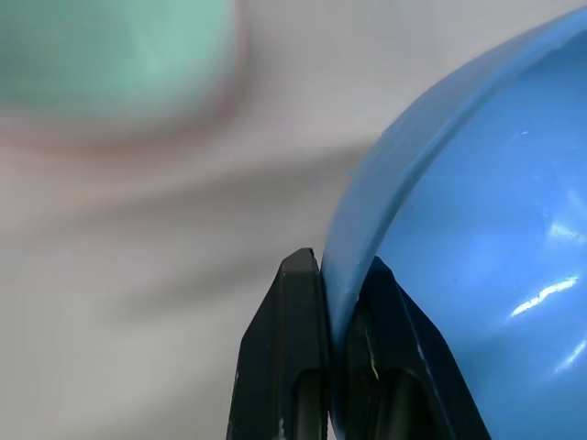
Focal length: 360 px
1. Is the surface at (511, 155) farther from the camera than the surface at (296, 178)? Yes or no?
no
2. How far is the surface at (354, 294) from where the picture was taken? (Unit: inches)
2.6
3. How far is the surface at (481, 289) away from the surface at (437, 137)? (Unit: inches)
4.0
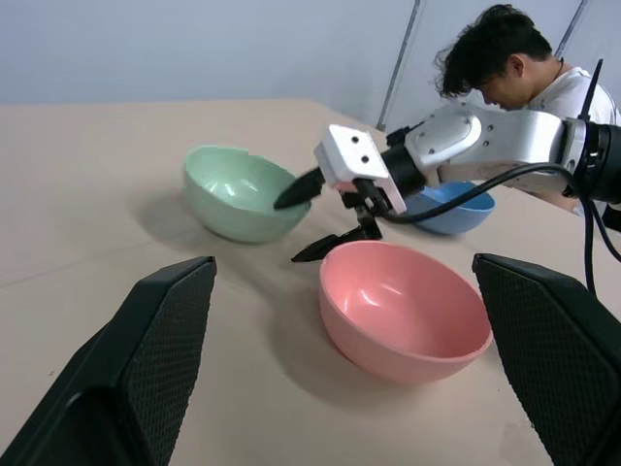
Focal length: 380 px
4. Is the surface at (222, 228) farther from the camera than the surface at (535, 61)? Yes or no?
no
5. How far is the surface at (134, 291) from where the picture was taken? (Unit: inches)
2.8
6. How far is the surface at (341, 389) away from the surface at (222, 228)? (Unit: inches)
7.2
